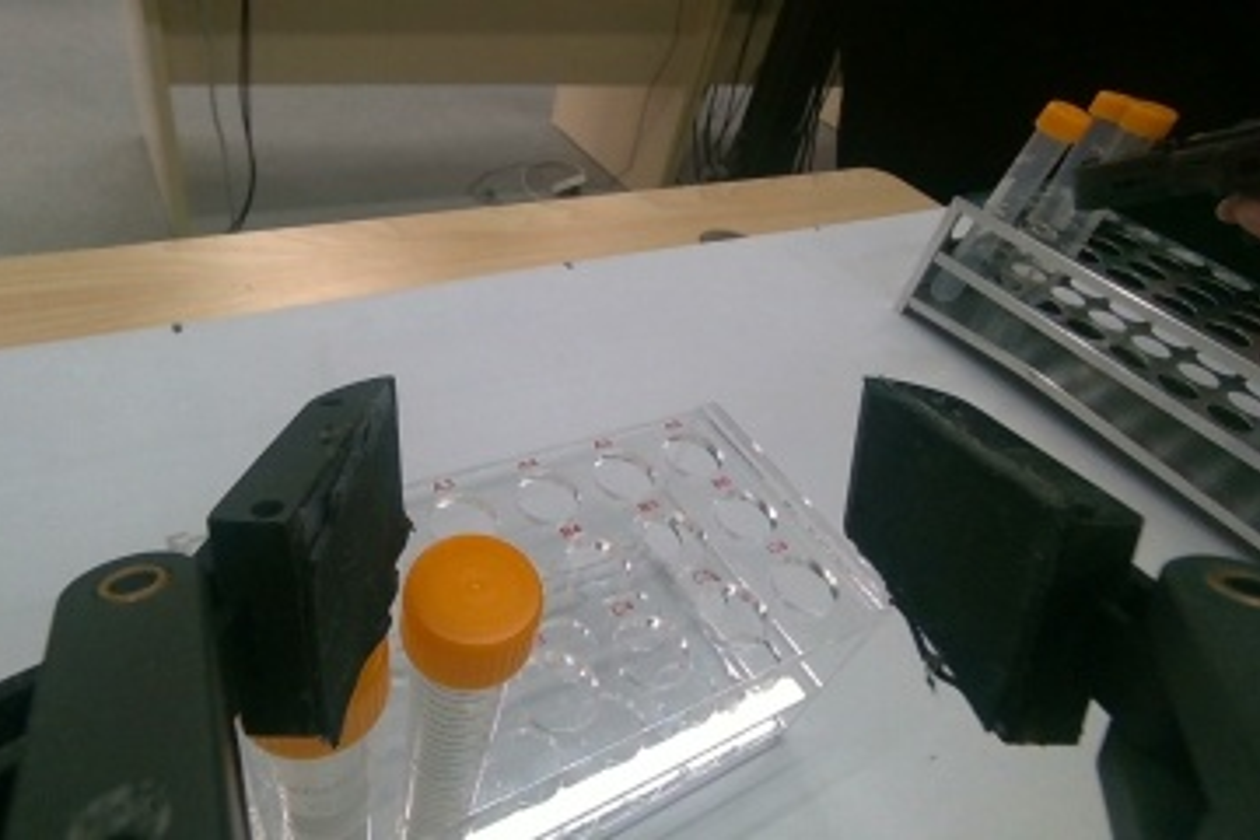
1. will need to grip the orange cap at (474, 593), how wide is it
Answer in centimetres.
About 1.9 centimetres across.
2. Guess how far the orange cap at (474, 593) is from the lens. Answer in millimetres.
It's about 111 millimetres away.
